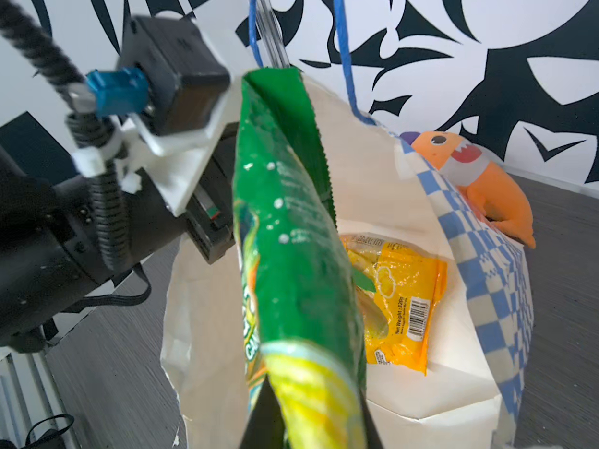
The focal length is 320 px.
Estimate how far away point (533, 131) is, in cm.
50.9
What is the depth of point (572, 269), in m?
0.42
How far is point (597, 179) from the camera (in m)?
0.49
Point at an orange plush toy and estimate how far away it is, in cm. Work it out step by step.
Pixel: (464, 163)
Edges: (434, 132), (533, 229)
Size in the image = √((533 − 434)² + (229 − 132)²) = 139 px
Physical size ≈ 19.0 cm
Depth = focal length × physical size / size in the image = 320 × 19.0 / 139 = 43.7 cm
